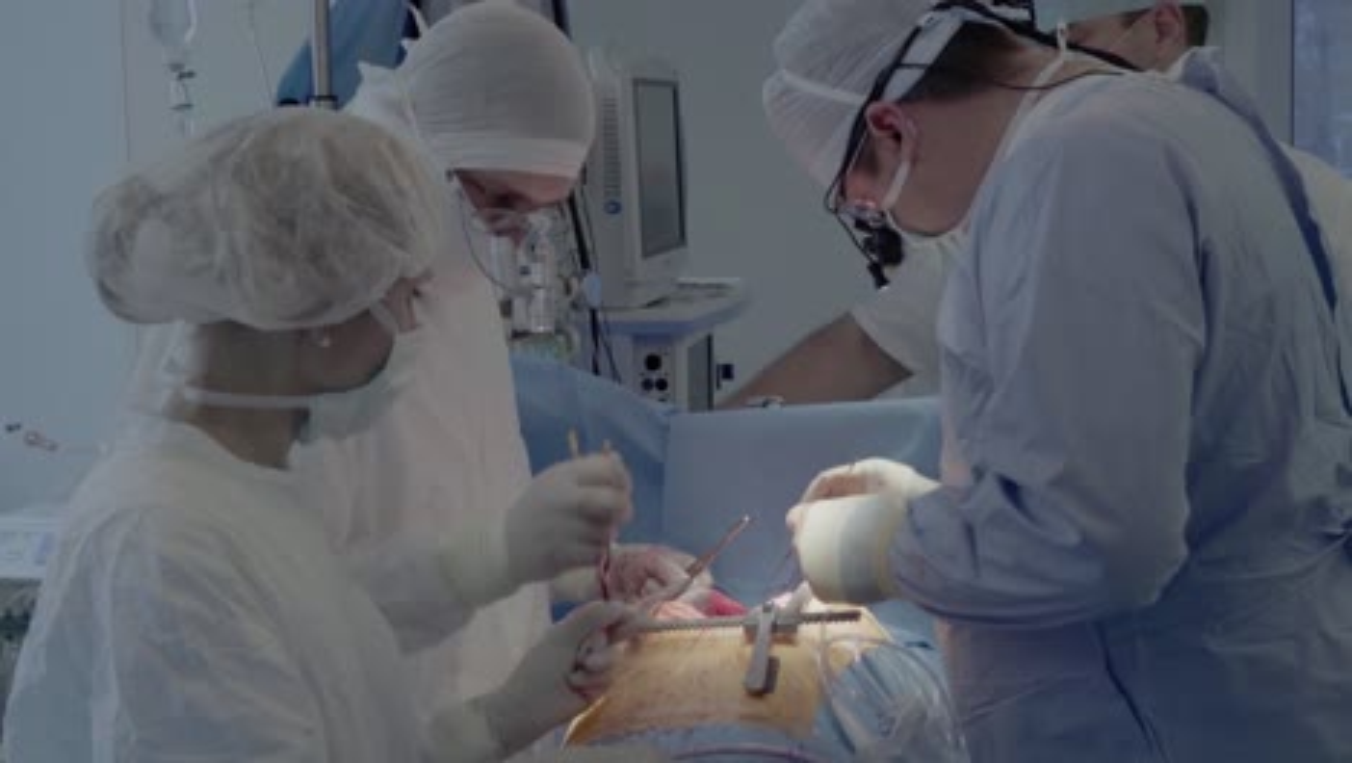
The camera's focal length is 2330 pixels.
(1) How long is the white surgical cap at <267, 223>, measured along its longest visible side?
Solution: 0.9 feet
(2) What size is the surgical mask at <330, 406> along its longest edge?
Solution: 0.6 feet
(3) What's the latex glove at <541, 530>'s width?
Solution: 0.3 feet
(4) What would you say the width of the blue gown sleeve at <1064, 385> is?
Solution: 0.6 feet
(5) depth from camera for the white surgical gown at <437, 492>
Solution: 7.6 feet
